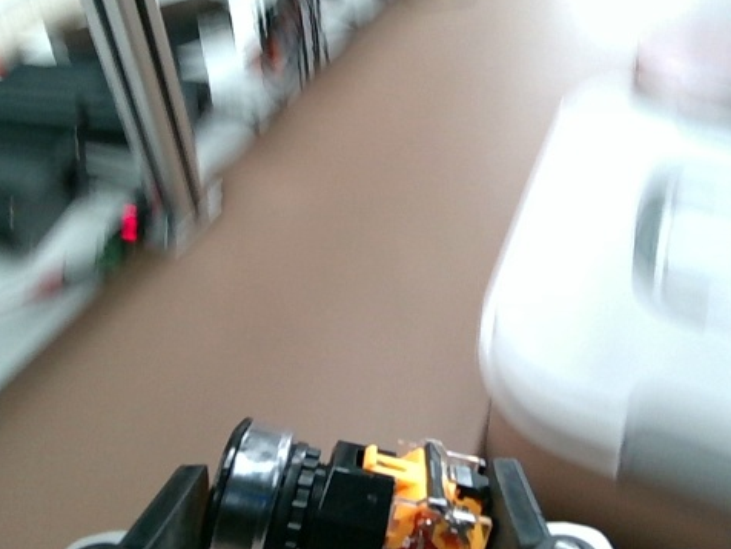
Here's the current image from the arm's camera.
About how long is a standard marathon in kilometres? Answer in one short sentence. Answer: A standard marathon is about 42.2 kilometres long.
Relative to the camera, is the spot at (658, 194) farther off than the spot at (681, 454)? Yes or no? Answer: yes
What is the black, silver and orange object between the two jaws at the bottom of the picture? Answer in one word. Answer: Switch
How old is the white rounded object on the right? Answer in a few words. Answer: Can't tell from the photo.
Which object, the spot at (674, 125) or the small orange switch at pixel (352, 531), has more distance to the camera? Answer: Seen from the camera, of the spot at (674, 125) and the small orange switch at pixel (352, 531) the further one is the spot at (674, 125).
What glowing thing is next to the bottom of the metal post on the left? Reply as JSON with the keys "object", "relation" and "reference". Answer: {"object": "red light", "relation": "next to", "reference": "metal post"}
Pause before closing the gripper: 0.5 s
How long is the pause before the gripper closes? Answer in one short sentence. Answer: The pause before the gripper closes is 0.5 s.
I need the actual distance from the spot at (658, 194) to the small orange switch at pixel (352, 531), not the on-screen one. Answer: In the real scene, the spot at (658, 194) and the small orange switch at pixel (352, 531) are separated by 34.3 centimeters, point to point.
